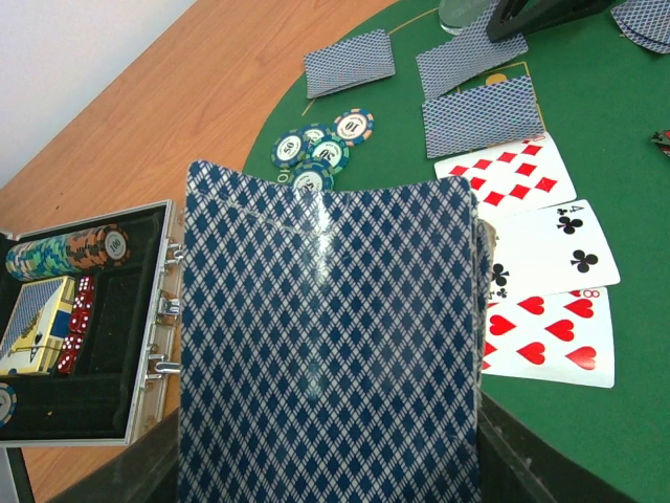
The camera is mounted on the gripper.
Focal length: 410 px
I'm aiming for the chip seen at (354,126): left or right from here? right
How far must you still advance to be level with the chip seen at (354,126) in cm? Digits only. 30.8
